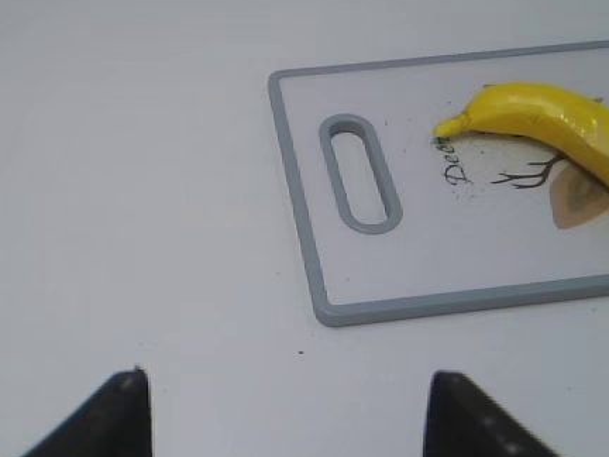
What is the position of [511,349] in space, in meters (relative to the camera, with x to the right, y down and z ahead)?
(0.115, 0.067, 0.391)

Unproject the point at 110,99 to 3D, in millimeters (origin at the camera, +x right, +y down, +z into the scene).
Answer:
(-146, -97, 518)

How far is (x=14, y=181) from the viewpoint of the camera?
463mm

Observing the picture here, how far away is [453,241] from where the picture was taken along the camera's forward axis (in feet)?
1.413

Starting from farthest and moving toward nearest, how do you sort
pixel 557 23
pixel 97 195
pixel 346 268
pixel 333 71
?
pixel 557 23, pixel 333 71, pixel 97 195, pixel 346 268

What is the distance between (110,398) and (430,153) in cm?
40.2

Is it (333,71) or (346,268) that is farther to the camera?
(333,71)

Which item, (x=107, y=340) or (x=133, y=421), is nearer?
(x=133, y=421)

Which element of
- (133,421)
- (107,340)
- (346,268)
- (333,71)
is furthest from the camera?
(333,71)

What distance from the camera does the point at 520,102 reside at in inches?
18.48

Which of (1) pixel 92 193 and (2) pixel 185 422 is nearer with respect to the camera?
(2) pixel 185 422

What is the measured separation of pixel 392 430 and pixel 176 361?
12.2 cm

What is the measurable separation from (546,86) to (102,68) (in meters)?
0.329

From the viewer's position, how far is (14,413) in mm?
356

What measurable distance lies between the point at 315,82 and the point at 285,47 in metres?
0.056

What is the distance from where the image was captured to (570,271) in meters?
0.419

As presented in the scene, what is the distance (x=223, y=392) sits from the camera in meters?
0.367

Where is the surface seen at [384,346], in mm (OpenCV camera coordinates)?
(45, 66, 389)

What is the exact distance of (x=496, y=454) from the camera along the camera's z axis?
0.090m

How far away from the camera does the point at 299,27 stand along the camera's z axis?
58.1 cm

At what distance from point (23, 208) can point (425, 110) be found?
0.943ft

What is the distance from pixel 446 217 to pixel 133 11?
0.331 meters

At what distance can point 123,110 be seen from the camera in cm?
51.1
